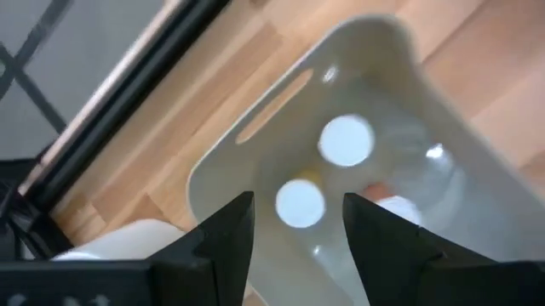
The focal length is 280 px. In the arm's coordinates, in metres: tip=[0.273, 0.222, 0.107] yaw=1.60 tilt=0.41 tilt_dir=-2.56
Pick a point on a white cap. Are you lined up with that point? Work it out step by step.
White cap: at (300, 196)
Spot straight below the gripper: (311, 189)
Gap right in the image ≈ -0.006 m
Gap up in the image ≈ -0.004 m
Image right, in the arm's axes = (cos(yaw), sin(yaw)) = (cos(1.60), sin(1.60)) = (-0.029, 1.000)
Image up, in the arm's axes = (-sin(yaw), cos(yaw)) = (-1.000, -0.029)
Move = gap right × image right + gap up × image up = -0.006 × (-0.029, 1.000) + (-0.004) × (-1.000, -0.029) = (0.004, -0.006) m
New position = tip + move = (0.273, 0.222) + (0.004, -0.006) = (0.277, 0.216) m
Distance to move = √(0.004² + (-0.006)²) = 0.007 m
Lined up (within 0.02 m)? 0.007 < 0.02, so yes
